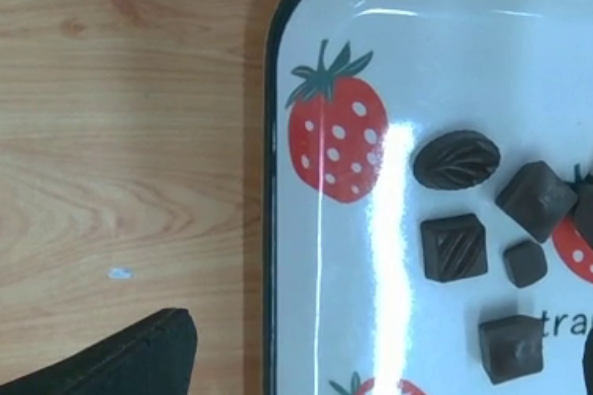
Suppose the image is cut down the middle and the two halves trade places. Would the part of the strawberry-printed white tray at pixel (434, 43) then sit in the right-hand half? -> no
Is there more horizontal room between the strawberry-printed white tray at pixel (434, 43) and the right edge of the photo than between it and the left edge? -> no
